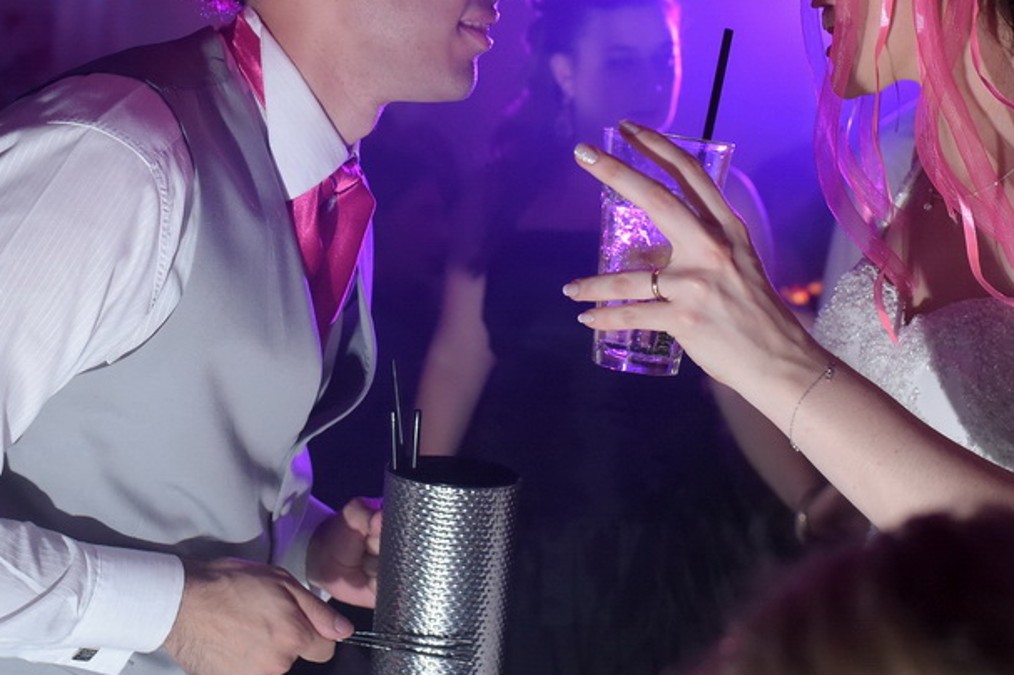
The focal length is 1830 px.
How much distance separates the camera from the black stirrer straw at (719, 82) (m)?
1.037 m
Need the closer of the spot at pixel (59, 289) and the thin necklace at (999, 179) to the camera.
the spot at pixel (59, 289)
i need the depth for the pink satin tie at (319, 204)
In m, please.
1.134 m
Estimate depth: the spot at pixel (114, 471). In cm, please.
97.9 cm
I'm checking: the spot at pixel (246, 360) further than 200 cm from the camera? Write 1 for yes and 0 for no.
0
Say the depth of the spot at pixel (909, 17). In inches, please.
41.6 in
